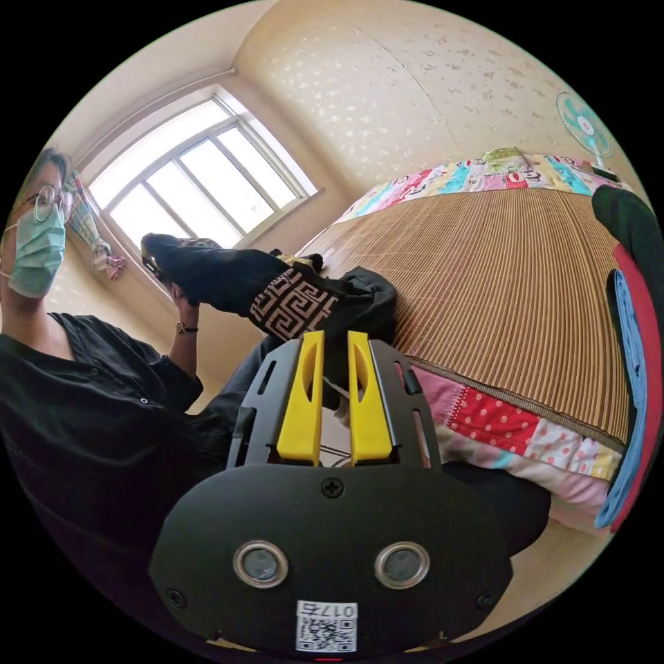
As far as I can tell, the spot at (501,324) is 9.4 in from the camera.
Comparing how far the spot at (448,198) and the spot at (418,173) are from the camera, the nearer is the spot at (448,198).
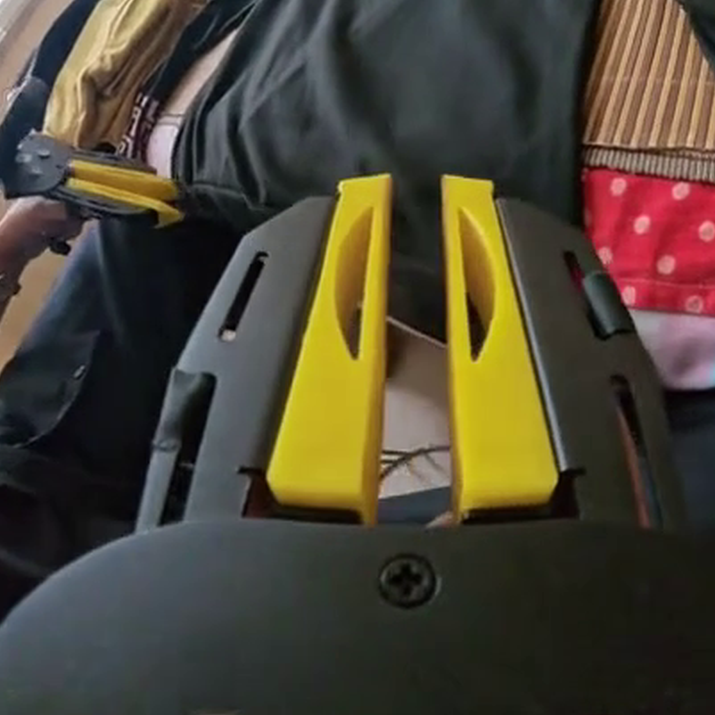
As far as I can tell, the spot at (546,391) is 2.9 in from the camera.
Comparing how far the spot at (259,197) and the spot at (710,234) are from the camera, the nearer is the spot at (710,234).
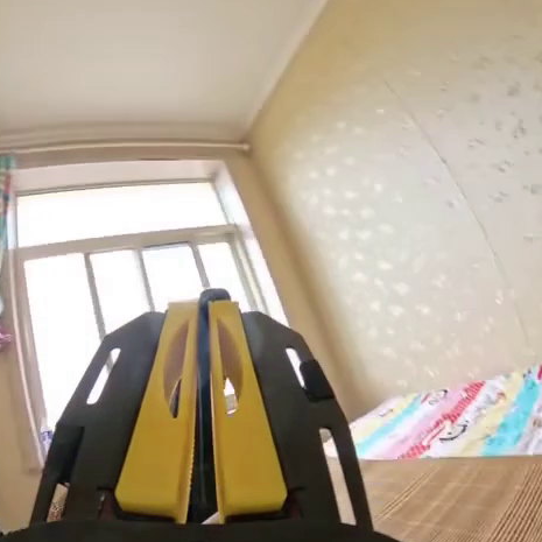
As far as I can tell, the spot at (50,78) is 71.2 in from the camera.
Comparing how far the spot at (293,99) and the spot at (413,272) are from the camera, the nearer is the spot at (413,272).
